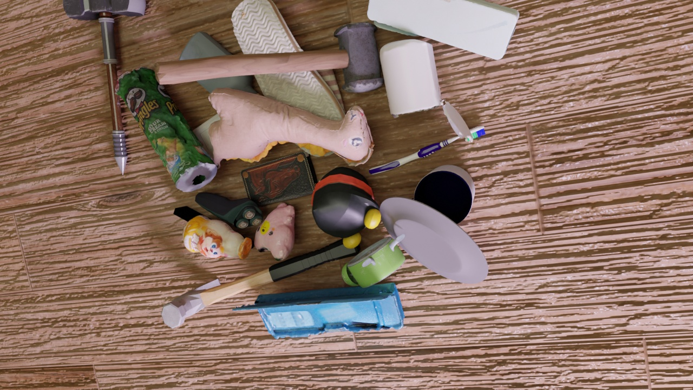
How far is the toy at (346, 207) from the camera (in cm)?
75.8
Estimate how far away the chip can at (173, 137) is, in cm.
82.1
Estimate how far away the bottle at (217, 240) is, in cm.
81.2
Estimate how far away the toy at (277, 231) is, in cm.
81.6
